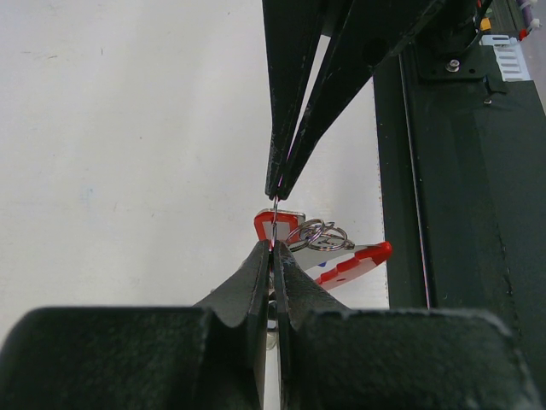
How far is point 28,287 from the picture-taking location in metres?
0.310

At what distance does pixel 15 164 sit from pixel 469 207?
0.476m

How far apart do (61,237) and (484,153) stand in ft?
1.396

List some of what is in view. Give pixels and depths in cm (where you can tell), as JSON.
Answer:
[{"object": "keyring", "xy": [320, 235]}, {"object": "red clip", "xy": [358, 260], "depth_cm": 18.6}, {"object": "red tag key", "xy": [275, 224]}]

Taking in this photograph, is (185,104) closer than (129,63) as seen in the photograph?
Yes

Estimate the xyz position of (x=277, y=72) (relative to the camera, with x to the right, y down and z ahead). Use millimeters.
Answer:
(1, -48, 116)

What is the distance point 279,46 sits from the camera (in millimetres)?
110

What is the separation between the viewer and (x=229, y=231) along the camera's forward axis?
0.318 meters

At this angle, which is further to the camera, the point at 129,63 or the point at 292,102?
the point at 129,63

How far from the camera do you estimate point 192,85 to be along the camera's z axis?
1.297 feet

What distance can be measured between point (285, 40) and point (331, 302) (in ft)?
0.272

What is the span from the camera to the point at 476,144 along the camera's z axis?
0.331 meters

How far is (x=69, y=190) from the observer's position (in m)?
0.350

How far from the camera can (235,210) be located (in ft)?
1.069

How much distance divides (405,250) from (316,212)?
0.088m

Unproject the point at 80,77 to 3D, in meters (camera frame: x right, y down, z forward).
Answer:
(-0.244, -0.167, 0.417)

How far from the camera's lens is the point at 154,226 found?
326 millimetres

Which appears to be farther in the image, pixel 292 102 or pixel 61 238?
pixel 61 238
